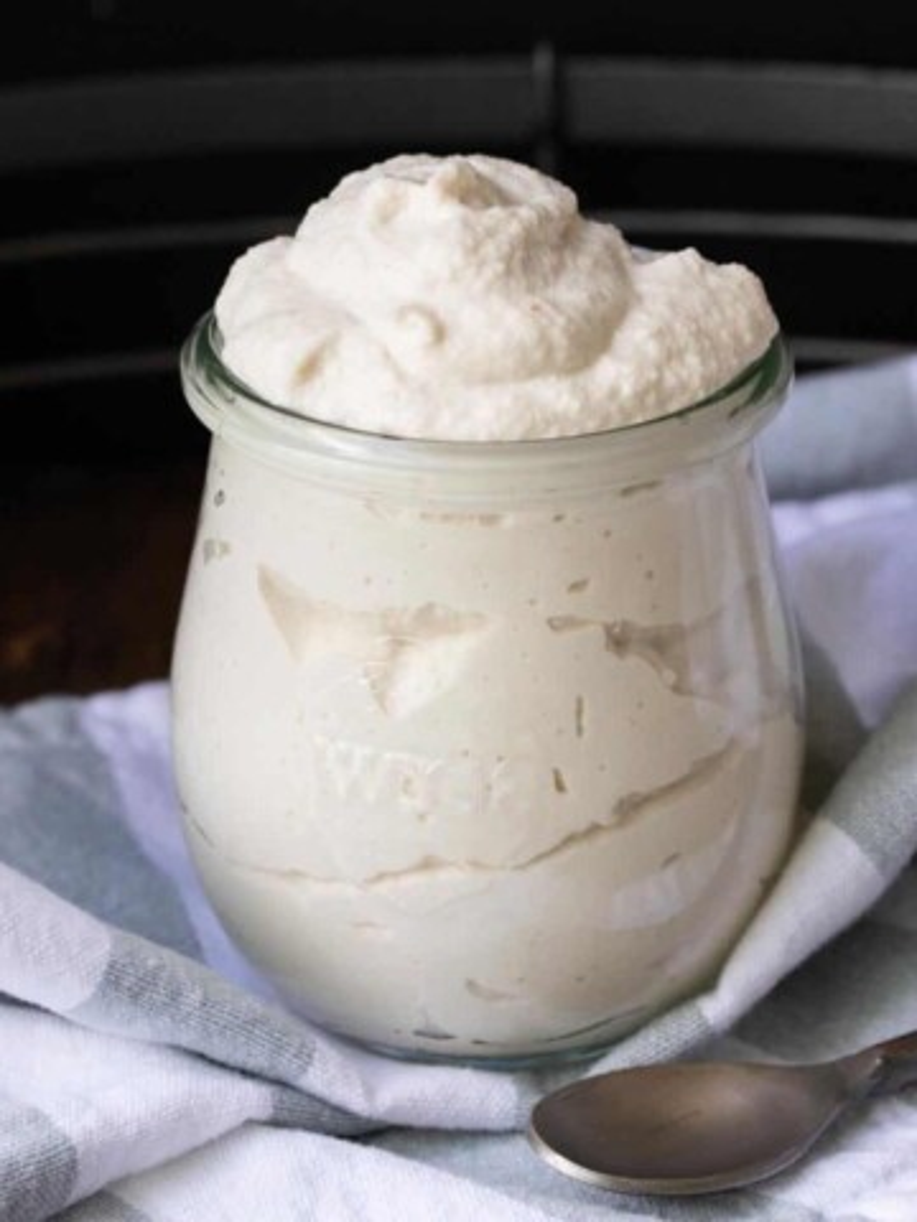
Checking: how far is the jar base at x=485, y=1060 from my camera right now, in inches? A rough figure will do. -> 17in or so.
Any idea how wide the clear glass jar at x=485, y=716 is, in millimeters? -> Just about 73mm.
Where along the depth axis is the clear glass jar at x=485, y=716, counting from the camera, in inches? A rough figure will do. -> The clear glass jar at x=485, y=716 sits about 15in away.
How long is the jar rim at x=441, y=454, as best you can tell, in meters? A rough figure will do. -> My estimate is 0.07m.
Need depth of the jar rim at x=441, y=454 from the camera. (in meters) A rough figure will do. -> 0.38m, roughly.
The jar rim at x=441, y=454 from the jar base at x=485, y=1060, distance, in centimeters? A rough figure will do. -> About 9cm apart.
